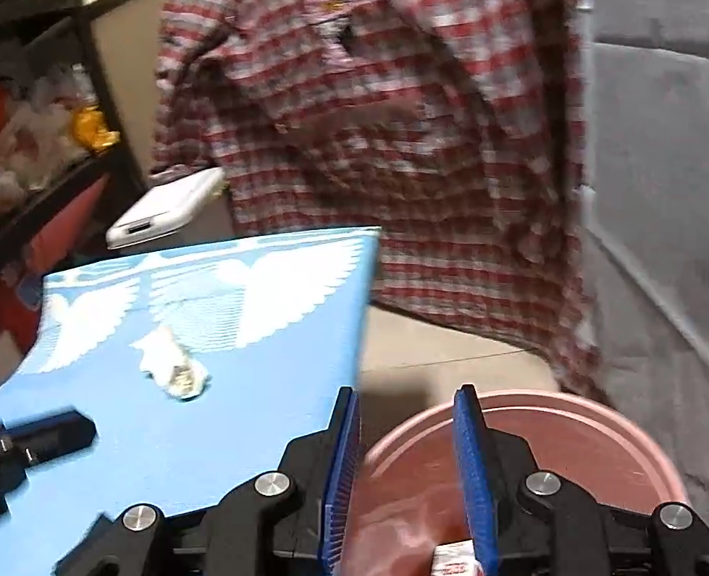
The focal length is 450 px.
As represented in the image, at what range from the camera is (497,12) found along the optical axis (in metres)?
0.37

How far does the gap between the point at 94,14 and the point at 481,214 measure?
89.5cm

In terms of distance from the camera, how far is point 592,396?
50.9 cm

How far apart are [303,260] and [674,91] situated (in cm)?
40.1

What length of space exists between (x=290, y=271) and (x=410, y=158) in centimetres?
28.1

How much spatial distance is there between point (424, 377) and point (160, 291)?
0.46 metres

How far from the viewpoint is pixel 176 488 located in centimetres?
28.3

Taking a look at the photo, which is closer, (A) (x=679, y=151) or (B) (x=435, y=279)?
(A) (x=679, y=151)

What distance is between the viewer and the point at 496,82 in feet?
1.35

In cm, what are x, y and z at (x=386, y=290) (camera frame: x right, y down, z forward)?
(6.3, 0.5, 87.9)

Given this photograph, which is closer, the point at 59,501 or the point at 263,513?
the point at 263,513

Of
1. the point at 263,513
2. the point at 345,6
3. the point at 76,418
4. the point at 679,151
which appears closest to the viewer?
the point at 263,513

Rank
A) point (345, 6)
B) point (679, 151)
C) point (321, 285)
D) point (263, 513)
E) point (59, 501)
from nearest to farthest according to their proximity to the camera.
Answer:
1. point (263, 513)
2. point (679, 151)
3. point (59, 501)
4. point (321, 285)
5. point (345, 6)

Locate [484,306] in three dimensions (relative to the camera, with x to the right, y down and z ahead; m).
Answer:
(0.222, 0.032, 0.741)

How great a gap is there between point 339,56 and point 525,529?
0.70 m

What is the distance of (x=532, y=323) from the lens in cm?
68.6

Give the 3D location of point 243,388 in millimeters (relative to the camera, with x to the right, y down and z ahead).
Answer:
(-93, 83, 356)

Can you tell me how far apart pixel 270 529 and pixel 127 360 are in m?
0.44

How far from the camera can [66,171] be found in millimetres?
760

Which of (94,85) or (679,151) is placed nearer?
(679,151)

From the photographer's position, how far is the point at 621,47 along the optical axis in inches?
10.53

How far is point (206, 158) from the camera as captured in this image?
856 mm

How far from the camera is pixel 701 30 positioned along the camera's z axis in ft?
0.53
